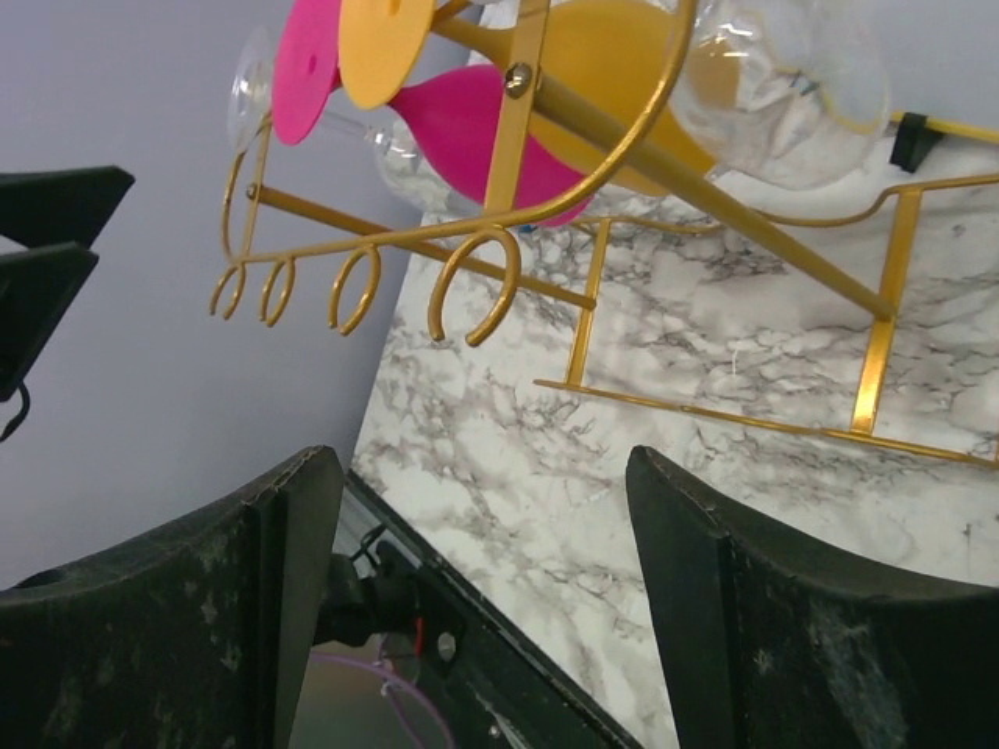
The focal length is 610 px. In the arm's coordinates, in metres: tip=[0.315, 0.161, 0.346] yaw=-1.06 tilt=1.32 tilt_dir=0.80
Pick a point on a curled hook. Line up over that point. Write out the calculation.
Curled hook: at (494, 233)
Where the gripper would land: (916, 524)
Offset right in the picture ≈ 0.009 m (measured parallel to the ground, though from here the point appears left of the landing spot)
Offset up in the picture ≈ 0.057 m
Picture right, in the arm's axes = (cos(yaw), sin(yaw)) = (cos(-1.06), sin(-1.06)) = (0.489, -0.872)
Picture up, in the arm's axes = (-sin(yaw), cos(yaw)) = (0.872, 0.489)
Move = offset right * picture right + offset up * picture up = 0.009 * (0.489, -0.872) + 0.057 * (0.872, 0.489) = (0.054, 0.020) m
Goal = tip + move = (0.315, 0.161) + (0.054, 0.020) = (0.369, 0.181) m
Distance to move = sqrt(0.054^2 + 0.020^2) = 0.058 m
Lined up before moving (within 0.02 m)? 0.058 >= 0.02, so no
